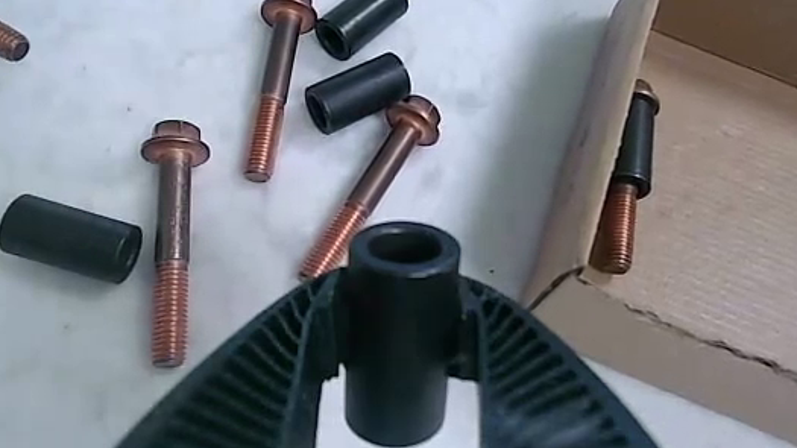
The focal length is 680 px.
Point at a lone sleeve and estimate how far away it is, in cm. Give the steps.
Pixel: (72, 239)
Endpoints: (60, 269), (78, 208)
Size in pixels = √((78 − 60)² + (269 − 208)²) = 64 px
Actual size ≈ 1.8 cm
Depth = focal length × actual size ÷ size in pixels = 680 × 1.8 ÷ 64 = 19.1 cm
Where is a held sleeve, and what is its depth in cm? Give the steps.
Pixel: (392, 348)
Endpoints: (399, 447), (404, 222)
Size in pixels = √((404 − 399)² + (447 − 222)²) = 225 px
Actual size ≈ 4.3 cm
Depth = focal length × actual size ÷ size in pixels = 680 × 4.3 ÷ 225 = 13.0 cm
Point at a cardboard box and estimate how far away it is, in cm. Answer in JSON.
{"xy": [601, 149], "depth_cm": 20.7}
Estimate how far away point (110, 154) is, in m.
0.232
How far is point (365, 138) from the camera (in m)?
0.248
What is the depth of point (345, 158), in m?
0.243
